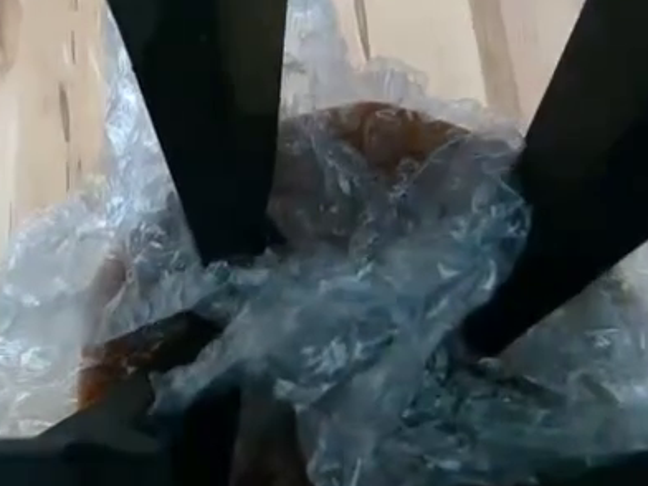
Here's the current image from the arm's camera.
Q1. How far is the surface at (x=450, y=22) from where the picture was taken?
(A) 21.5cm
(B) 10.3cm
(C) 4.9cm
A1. A

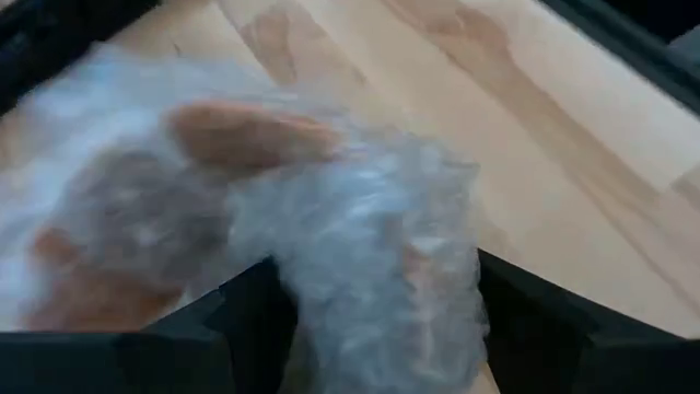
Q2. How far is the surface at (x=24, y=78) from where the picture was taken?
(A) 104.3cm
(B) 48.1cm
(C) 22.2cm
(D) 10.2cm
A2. C

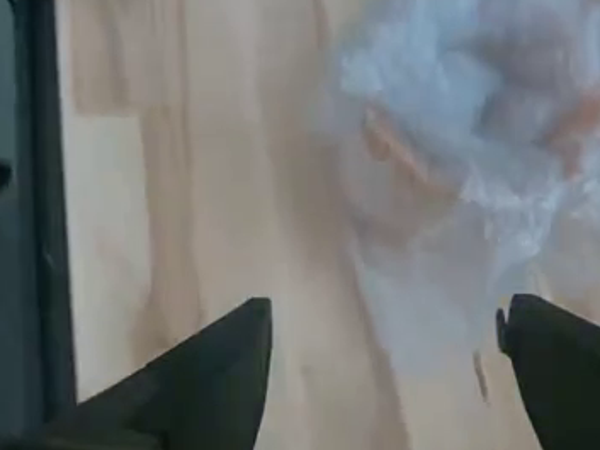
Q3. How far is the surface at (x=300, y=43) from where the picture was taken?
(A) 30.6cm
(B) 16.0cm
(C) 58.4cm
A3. A

